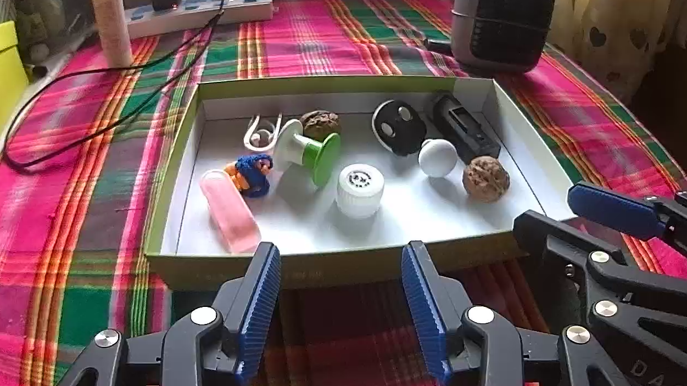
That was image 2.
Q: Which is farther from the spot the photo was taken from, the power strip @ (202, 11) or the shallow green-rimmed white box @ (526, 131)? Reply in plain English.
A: I'd go with the power strip.
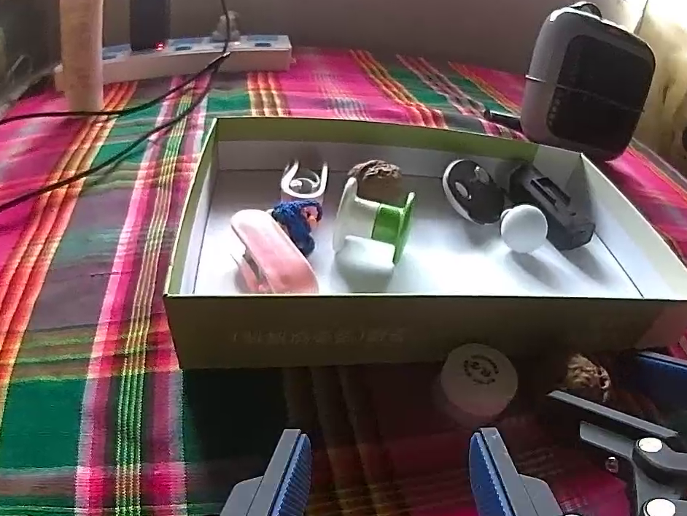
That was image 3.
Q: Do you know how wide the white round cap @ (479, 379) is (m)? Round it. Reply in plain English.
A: Roughly 0.03 meters.
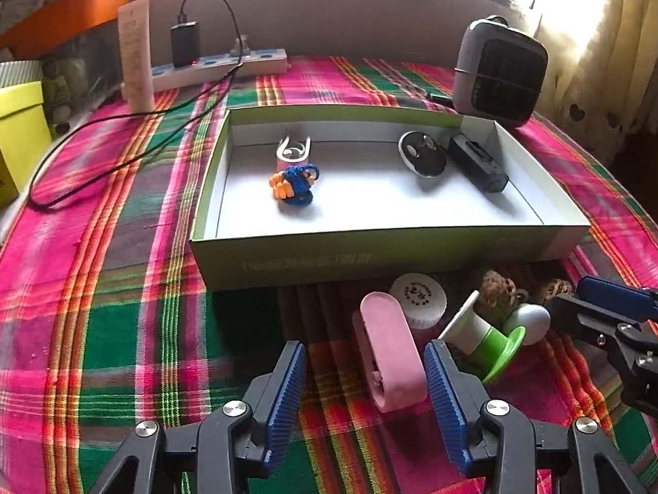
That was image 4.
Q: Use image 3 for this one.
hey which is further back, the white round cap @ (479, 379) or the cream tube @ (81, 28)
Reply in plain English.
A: The farther one is the cream tube.
